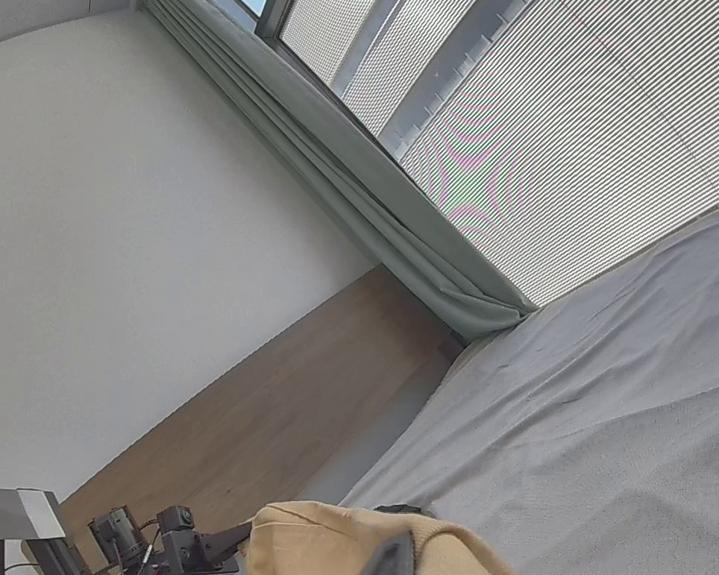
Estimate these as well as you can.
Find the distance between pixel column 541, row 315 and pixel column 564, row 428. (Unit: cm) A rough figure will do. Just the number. 67
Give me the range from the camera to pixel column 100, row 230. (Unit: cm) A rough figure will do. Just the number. 117
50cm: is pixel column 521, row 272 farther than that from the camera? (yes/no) Yes.
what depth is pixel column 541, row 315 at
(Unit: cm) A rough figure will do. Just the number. 111
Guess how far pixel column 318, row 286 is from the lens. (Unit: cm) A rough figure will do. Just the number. 144
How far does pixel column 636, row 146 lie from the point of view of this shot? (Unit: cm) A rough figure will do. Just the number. 89
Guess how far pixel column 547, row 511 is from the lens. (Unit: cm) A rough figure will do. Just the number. 38
